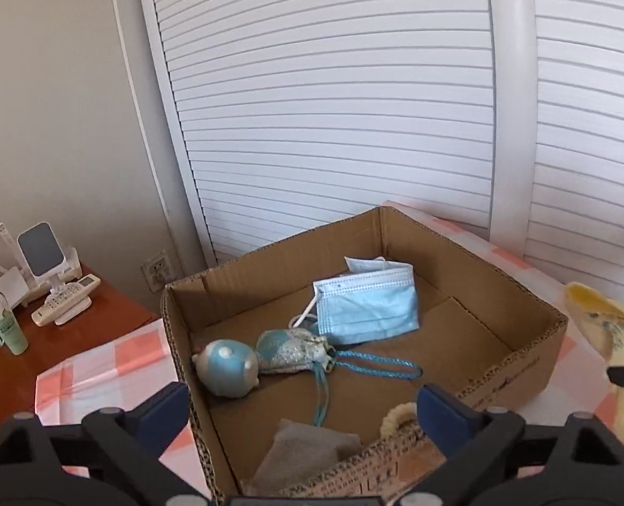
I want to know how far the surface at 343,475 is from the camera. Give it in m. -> roughly 0.177 m
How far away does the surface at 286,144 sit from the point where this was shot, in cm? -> roughly 70.6 cm
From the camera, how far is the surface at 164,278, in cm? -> roughly 103.1 cm
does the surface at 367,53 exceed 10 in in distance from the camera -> yes
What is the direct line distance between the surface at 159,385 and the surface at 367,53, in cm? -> roughly 49.8 cm
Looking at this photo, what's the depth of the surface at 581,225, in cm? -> roughly 40.1 cm
